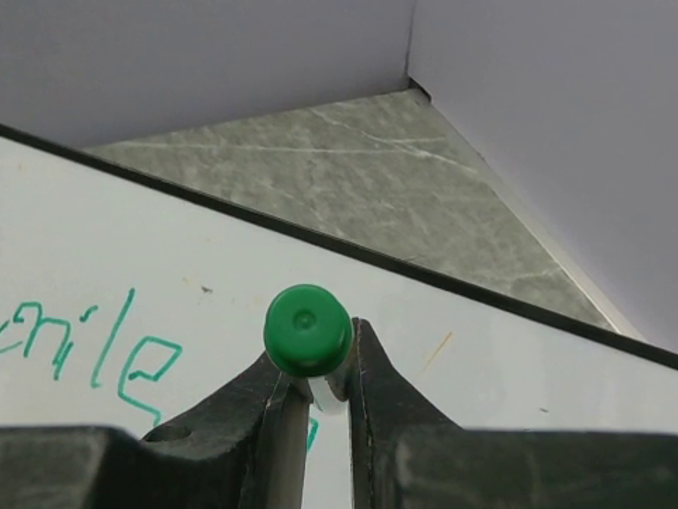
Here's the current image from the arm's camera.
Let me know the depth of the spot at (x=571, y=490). 3.2 cm
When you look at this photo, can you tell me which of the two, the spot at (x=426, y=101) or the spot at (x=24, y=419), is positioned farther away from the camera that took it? the spot at (x=426, y=101)
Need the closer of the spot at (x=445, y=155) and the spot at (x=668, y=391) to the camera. the spot at (x=668, y=391)
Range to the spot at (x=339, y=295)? 23.6 cm
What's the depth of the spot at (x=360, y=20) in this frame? 70.3 cm
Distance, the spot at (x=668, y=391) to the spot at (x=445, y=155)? 46.6 cm
